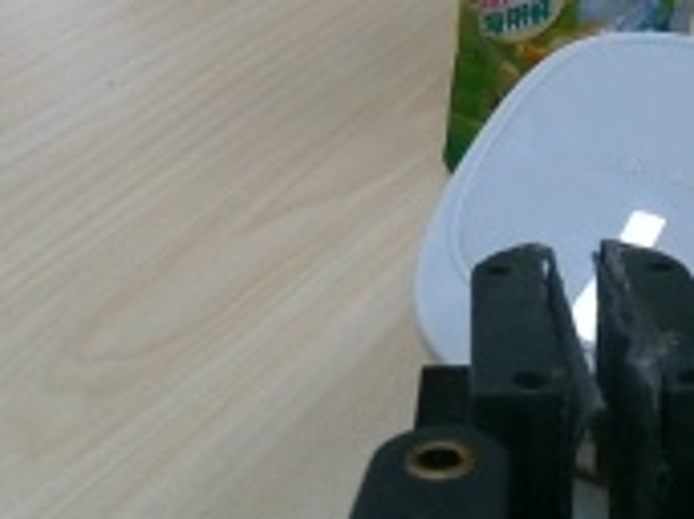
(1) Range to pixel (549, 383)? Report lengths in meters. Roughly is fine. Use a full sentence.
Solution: The estimated depth of pixel (549, 383) from the camera is 0.08m.
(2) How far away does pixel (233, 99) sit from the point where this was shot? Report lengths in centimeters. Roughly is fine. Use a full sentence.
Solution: The distance between the lens and pixel (233, 99) is 37cm.
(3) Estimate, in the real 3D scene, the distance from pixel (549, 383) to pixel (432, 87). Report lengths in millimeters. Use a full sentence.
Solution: Taking depth into account, pixel (549, 383) and pixel (432, 87) are 304mm apart.
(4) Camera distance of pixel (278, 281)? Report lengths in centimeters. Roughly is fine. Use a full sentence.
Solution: The distance between the lens and pixel (278, 281) is 29cm.
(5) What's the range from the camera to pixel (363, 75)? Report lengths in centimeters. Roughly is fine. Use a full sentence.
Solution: From where the picture was taken, pixel (363, 75) is about 38cm away.
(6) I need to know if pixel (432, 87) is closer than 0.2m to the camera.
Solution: No.
